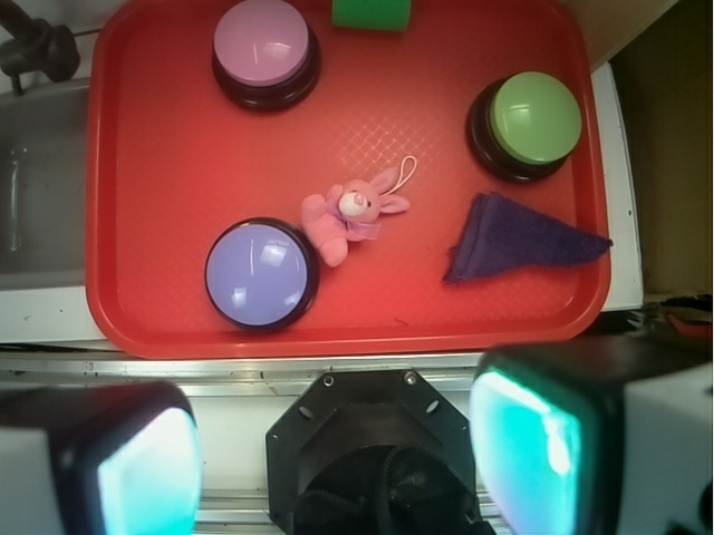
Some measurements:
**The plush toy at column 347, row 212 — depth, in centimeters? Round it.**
approximately 27 cm

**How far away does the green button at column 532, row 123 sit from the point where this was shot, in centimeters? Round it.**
approximately 27 cm

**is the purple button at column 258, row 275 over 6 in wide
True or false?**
false

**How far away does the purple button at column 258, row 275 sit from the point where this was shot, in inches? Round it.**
approximately 11 in

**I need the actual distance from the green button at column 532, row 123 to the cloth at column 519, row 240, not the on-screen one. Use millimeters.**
approximately 89 mm

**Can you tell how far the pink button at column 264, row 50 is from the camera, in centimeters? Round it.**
approximately 28 cm

